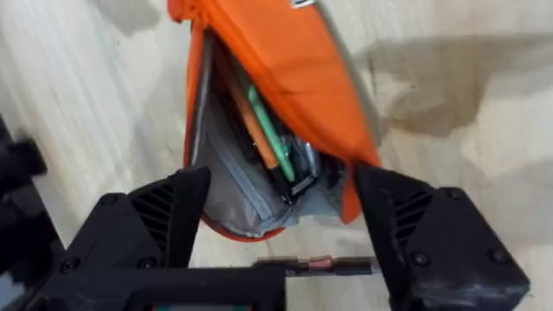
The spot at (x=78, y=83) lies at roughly 0.341 metres from the camera.
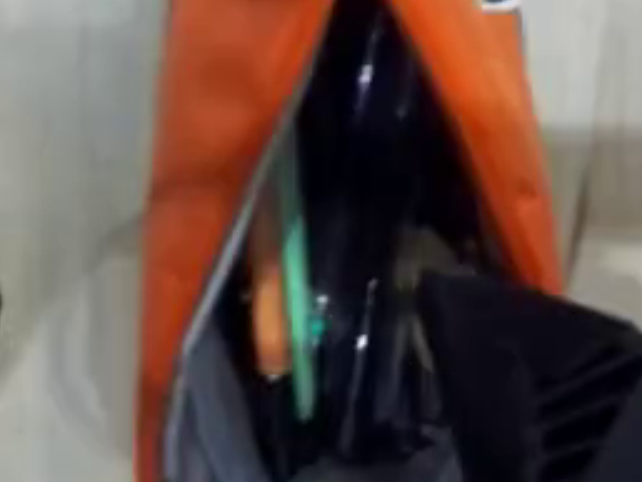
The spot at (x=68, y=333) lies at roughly 0.315 metres from the camera.
